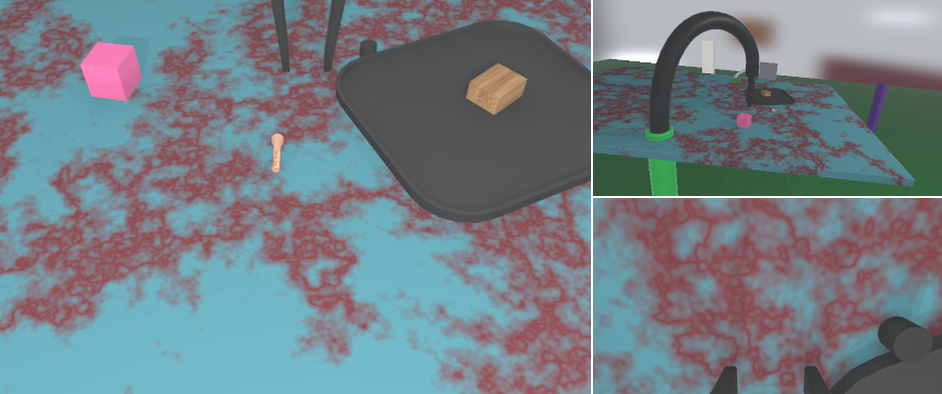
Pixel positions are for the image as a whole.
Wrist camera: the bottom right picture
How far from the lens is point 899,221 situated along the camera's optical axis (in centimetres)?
10.6

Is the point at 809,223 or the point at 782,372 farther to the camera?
the point at 782,372

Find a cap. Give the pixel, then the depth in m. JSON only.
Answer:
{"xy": [905, 339], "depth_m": 0.104}

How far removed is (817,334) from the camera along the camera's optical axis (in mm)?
123

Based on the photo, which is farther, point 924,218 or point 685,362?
point 685,362

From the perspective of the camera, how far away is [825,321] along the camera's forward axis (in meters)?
0.121

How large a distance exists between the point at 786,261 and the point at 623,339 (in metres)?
0.114

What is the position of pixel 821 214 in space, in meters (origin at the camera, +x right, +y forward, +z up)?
(0.029, 0.107, 0.044)

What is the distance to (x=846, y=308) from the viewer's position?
4.67 inches

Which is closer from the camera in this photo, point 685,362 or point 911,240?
point 911,240

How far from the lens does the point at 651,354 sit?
5.17 inches

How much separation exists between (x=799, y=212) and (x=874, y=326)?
0.081 m

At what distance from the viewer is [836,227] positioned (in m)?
0.108

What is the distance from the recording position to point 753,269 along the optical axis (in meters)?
0.116

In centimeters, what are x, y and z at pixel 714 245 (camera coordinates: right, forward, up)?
(-3.0, 11.4, 2.9)

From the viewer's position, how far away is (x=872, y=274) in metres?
0.113

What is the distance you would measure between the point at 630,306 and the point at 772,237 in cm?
9.6

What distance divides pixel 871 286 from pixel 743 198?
0.087 m
